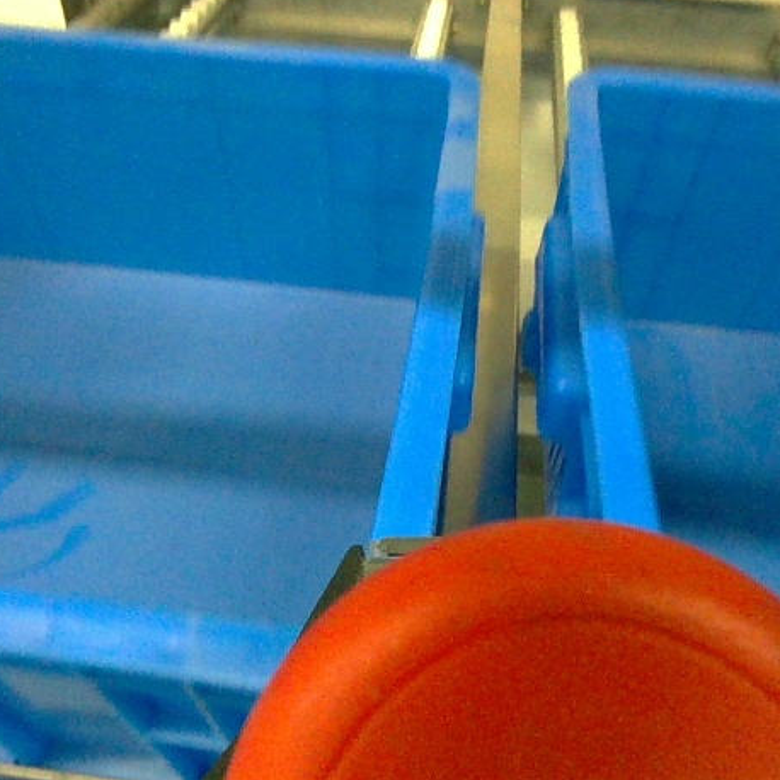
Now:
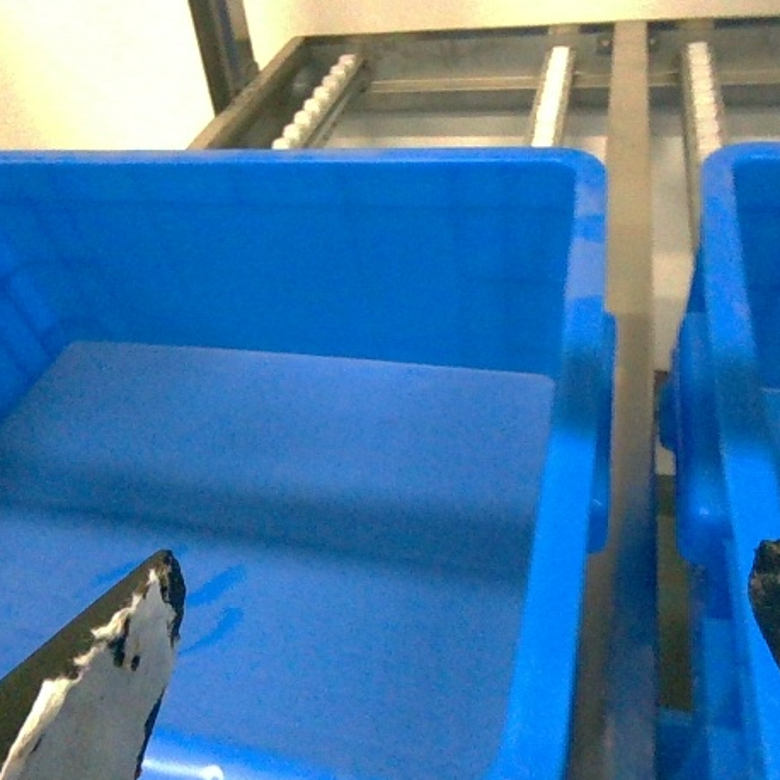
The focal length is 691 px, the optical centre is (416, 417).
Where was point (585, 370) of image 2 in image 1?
[452, 253]
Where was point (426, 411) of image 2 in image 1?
[294, 332]
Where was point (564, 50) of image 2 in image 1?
[443, 1]
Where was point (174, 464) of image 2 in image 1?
[13, 381]
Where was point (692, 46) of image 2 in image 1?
[562, 12]
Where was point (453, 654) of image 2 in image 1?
[317, 564]
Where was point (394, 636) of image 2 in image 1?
[255, 549]
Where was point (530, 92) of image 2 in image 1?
[408, 42]
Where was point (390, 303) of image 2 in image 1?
[258, 217]
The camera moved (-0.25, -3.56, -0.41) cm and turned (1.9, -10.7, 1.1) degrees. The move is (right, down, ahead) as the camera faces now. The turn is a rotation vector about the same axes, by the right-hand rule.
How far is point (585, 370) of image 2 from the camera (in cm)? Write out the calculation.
Same point in image 1: (452, 253)
Lens distortion: small
With the camera's turn undone = (452, 253) rotated by (-1.9, 10.7, -1.1) degrees = (580, 271)
Shift in y = 271 − 370 = -99 px
Pixels from centre = 271 − 417 = -146 px
Depth = (focal length × move down − pixels from centre × move ahead) ÷ shift = (691 × (-3.56) − (-146) × (-0.41)) ÷ (-99) = (-2459.96 − 59.86) ÷ (-99) = -2519.82 ÷ (-99) = 25.5 cm
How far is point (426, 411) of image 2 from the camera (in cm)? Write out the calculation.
Same point in image 1: (294, 332)
Lens distortion: small
With the camera's turn undone = (294, 332) rotated by (-1.9, 10.7, -1.1) degrees = (423, 357)
Shift in y = 357 − 411 = -54 px
Pixels from centre = 357 − 417 = -60 px
Depth = (focal length × move down − pixels from centre × move ahead) ÷ shift = (691 × (-3.56) − (-60) × (-0.41)) ÷ (-54) = (-2459.96 − 24.6) ÷ (-54) = -2484.56 ÷ (-54) = 46.0 cm
